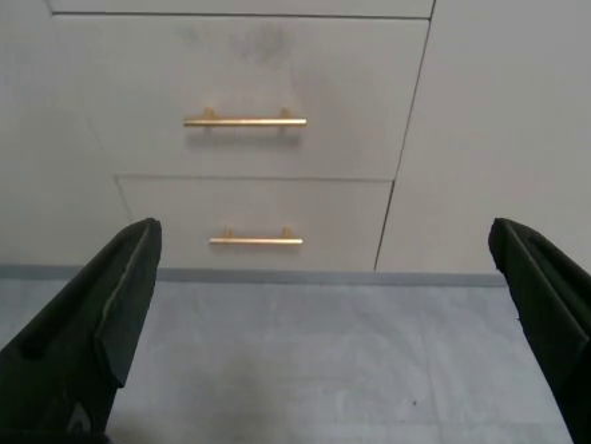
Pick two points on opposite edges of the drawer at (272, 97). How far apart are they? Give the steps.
Real size ≈ 40.1 cm
Edge pixels: (83, 94), (411, 100)
Apparent size = √((411 - 83)² + (100 - 94)²) = 328 px
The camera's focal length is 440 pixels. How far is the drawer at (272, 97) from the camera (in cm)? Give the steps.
Distance from the camera = focal length × real size / apparent size = 440 × 40.1 / 328 = 53.8 cm
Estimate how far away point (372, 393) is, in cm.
67.9
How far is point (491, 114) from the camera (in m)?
0.550
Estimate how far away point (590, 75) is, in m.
0.507
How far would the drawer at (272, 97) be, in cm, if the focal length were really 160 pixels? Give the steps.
Distance from the camera = focal length × real size / apparent size = 160 × 40.1 / 328 = 19.6 cm
